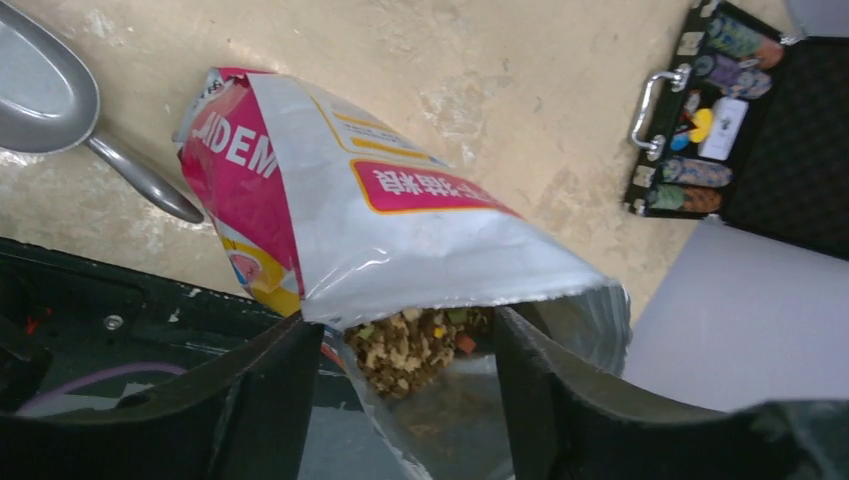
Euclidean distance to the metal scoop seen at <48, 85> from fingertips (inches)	13.3
